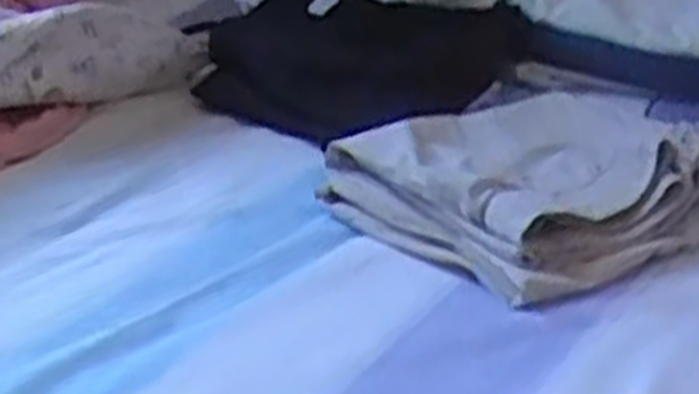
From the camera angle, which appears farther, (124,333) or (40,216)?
(40,216)

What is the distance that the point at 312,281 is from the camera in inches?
32.43

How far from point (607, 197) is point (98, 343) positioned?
1.292 ft

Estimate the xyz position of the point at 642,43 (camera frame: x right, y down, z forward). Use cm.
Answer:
(27.6, -14.7, 108.4)

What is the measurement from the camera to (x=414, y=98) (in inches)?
40.43

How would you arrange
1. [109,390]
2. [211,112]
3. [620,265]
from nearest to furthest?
[109,390] < [620,265] < [211,112]

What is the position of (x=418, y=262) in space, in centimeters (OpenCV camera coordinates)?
(5.0, 4.8, 83.7)

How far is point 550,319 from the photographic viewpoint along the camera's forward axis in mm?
781

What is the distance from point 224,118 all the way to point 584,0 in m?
0.38

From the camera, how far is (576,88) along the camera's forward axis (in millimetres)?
1065

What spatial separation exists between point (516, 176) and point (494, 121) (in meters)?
0.14

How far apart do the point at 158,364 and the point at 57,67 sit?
0.38 meters

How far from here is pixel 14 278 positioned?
32.29 inches

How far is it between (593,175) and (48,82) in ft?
1.59

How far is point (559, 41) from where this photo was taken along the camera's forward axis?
1.11m

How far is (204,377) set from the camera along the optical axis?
2.338 feet

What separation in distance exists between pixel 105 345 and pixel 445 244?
26.5 cm

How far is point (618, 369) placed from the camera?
733mm

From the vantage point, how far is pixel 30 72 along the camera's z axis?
97.1 cm

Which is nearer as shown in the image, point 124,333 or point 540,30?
point 124,333

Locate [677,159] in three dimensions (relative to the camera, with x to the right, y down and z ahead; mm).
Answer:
(242, -29, 863)

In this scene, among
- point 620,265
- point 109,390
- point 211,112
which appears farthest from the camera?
point 211,112
